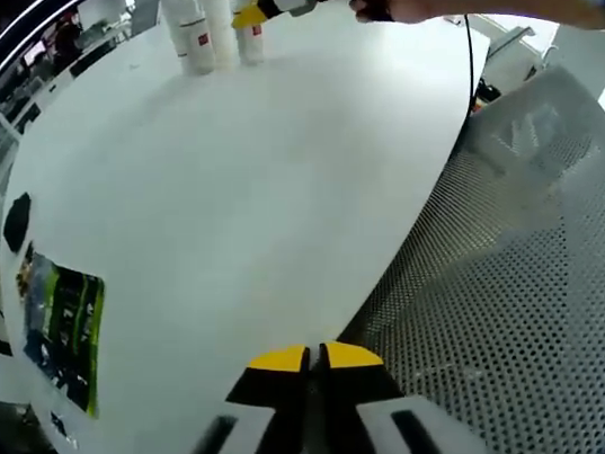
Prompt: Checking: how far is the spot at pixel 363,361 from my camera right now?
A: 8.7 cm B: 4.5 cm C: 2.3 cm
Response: A: 8.7 cm

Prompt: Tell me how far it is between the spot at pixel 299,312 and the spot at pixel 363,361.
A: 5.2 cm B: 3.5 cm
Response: A: 5.2 cm

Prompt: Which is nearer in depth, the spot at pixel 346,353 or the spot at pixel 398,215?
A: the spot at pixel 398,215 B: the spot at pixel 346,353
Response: B: the spot at pixel 346,353

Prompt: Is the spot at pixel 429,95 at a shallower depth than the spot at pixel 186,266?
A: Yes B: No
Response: B: No

